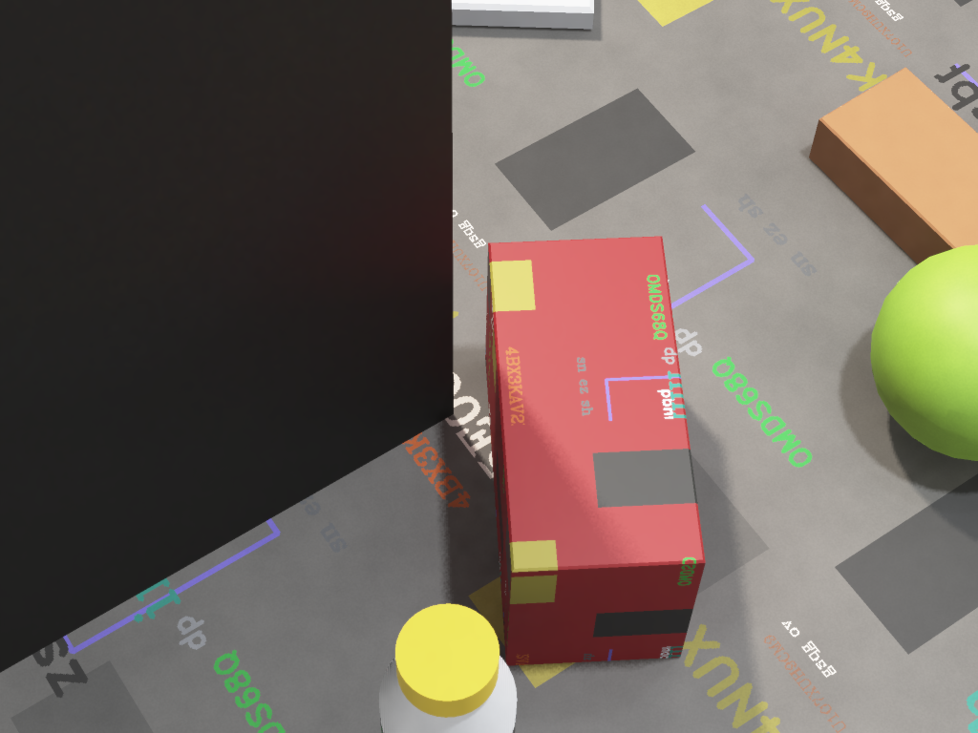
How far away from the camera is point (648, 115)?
78.5 cm

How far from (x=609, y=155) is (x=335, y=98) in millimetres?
276

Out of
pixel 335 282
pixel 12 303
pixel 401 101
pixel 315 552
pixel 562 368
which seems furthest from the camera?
pixel 315 552

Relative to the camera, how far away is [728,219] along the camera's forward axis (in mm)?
757

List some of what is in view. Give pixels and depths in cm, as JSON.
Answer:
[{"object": "bottle", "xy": [447, 677], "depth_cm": 52.6}]

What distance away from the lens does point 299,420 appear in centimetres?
64.0

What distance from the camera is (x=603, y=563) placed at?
588mm

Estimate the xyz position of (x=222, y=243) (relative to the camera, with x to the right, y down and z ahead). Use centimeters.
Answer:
(-7.7, -3.6, 53.4)

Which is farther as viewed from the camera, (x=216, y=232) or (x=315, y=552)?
(x=315, y=552)

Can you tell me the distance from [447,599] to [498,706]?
12.2cm

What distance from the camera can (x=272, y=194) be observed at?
530mm

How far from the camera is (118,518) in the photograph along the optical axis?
2.026 ft

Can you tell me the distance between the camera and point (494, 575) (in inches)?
26.46

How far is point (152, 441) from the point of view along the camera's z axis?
593mm

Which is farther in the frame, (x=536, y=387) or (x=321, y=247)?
(x=536, y=387)

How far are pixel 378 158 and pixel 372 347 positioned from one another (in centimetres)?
10.0

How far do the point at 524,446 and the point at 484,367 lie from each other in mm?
112

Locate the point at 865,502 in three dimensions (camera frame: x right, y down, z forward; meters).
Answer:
(0.141, 0.051, 0.690)
